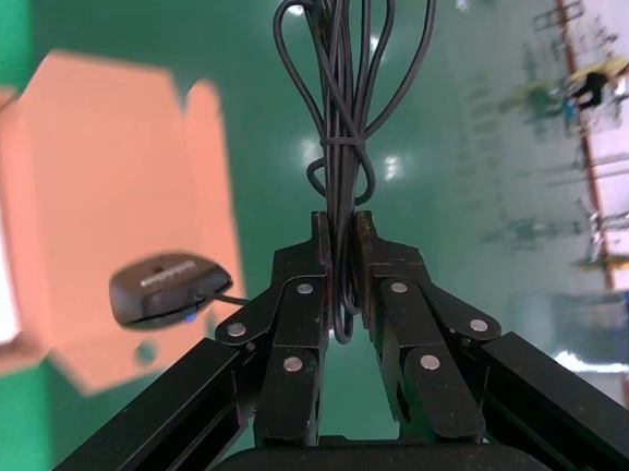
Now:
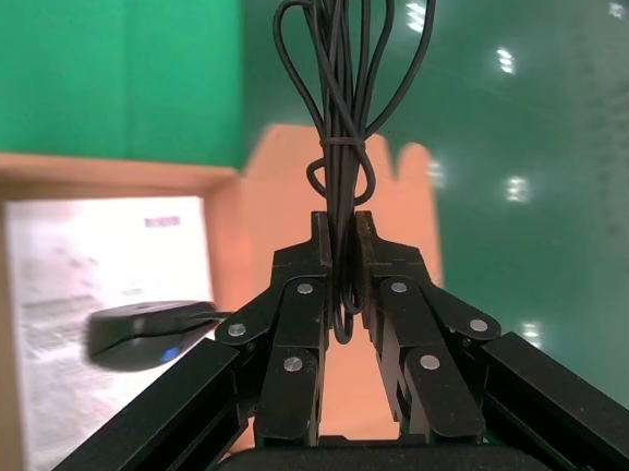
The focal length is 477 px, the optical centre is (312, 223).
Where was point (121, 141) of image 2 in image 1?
out of view
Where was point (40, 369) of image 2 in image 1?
out of view
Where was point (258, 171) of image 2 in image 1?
[37, 96]
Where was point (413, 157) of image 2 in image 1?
[209, 98]
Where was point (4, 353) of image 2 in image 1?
out of view
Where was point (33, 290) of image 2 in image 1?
out of view
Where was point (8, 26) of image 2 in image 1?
out of view
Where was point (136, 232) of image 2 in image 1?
out of view
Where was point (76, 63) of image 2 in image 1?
out of view
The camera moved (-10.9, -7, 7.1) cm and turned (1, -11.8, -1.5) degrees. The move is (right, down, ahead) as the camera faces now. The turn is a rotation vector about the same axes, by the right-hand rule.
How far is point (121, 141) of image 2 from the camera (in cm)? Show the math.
In image 1: out of view, so can't triangulate
Depth by eye: about 39.8 cm
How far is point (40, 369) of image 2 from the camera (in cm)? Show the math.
In image 1: out of view, so can't triangulate
Depth by eye: about 32.9 cm
